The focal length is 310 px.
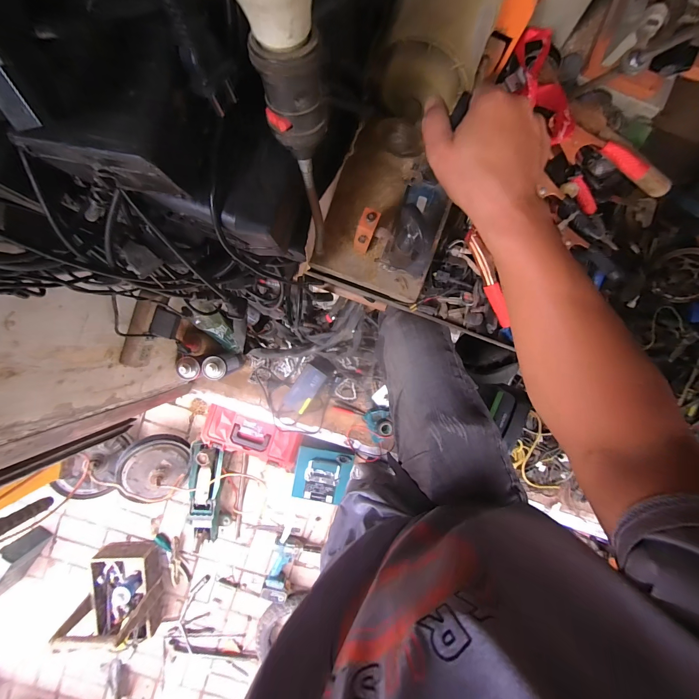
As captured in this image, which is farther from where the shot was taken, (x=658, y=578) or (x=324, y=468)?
(x=324, y=468)

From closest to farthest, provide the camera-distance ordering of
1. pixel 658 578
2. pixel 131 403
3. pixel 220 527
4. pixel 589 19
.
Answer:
pixel 658 578 → pixel 589 19 → pixel 131 403 → pixel 220 527

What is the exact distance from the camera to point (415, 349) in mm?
453

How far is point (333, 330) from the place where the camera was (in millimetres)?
823

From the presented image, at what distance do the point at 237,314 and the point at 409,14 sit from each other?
13.11 inches

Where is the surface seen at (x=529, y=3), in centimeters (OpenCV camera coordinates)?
(19.3, -37.1, 33.5)

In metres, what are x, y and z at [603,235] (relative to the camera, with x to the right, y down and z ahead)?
(0.361, -0.162, 0.444)

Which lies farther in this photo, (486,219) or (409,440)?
(409,440)

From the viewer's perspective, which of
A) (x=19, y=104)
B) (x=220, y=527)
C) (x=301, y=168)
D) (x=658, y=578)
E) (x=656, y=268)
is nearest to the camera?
(x=19, y=104)

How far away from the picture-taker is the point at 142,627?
46.90 inches

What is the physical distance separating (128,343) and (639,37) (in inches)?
33.87

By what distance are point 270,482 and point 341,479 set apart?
471 millimetres

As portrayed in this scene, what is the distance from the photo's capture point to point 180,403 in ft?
4.262

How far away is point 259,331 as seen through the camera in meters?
0.912

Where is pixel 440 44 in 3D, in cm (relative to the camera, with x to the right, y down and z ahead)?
(8.4, -28.3, 28.9)

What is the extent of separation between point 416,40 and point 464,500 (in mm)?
524

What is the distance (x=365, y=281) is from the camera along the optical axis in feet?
1.372

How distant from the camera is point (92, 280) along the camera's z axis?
426 millimetres

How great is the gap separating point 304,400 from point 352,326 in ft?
0.957

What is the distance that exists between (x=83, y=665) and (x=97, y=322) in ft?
5.951

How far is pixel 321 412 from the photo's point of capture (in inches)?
39.64

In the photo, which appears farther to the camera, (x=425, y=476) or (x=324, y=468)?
(x=324, y=468)

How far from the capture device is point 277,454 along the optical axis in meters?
1.145
